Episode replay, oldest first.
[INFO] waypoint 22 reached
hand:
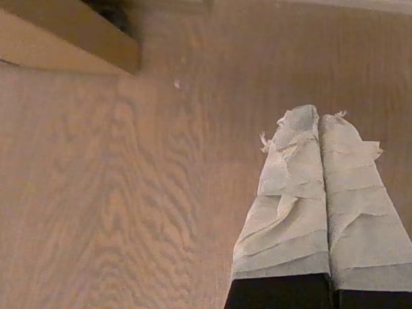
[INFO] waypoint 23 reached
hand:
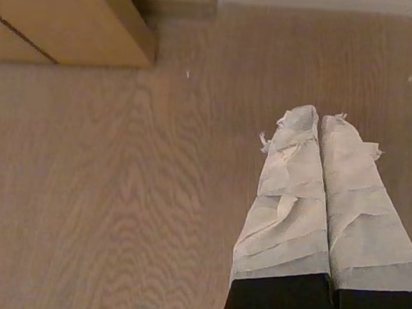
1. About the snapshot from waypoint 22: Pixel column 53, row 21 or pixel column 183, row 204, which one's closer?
pixel column 53, row 21
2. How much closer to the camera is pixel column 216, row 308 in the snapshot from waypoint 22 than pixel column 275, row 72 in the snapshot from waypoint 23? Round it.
9 centimetres
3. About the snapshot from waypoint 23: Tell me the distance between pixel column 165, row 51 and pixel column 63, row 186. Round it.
26 centimetres
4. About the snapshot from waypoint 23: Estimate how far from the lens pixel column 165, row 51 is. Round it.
73 centimetres
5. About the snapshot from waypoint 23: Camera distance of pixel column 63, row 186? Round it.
72 centimetres
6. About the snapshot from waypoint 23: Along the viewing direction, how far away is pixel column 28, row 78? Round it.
75 centimetres
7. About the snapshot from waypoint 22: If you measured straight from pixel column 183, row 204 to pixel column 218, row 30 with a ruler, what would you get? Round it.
23 centimetres
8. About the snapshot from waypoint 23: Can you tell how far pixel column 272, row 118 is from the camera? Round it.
68 centimetres
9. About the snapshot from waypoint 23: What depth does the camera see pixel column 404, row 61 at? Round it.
66 centimetres
